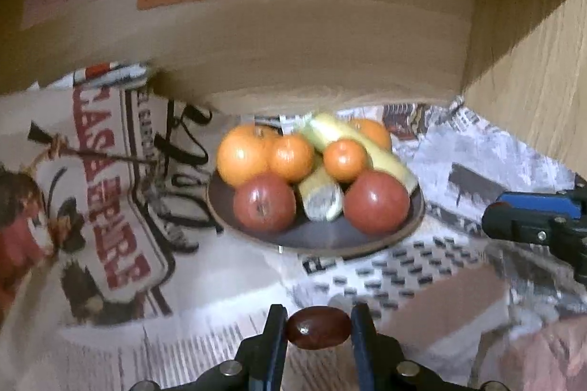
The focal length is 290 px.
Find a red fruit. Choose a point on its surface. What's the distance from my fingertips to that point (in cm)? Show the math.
Where the fingertips would meet: at (320, 314), depth ≈ 13.1 cm
Red fruit: at (266, 201), depth ≈ 19.9 cm
Ahead = object depth − fingertip depth = 19.9 − 13.1 = 6.8 cm
Right of the fingertips ≈ -3.8 cm
Down from the fingertips ≈ -6.1 cm
Straight-line distance = √(ahead² + right² + down²) = √(6.8² + (-3.8)² + (-6.1)²) = 9.9 cm
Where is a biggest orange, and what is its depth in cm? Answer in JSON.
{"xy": [244, 150], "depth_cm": 22.7}
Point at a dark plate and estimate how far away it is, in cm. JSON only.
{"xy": [337, 238], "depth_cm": 21.9}
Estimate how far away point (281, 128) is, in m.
0.390
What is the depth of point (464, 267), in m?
0.212
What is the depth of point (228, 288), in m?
0.189
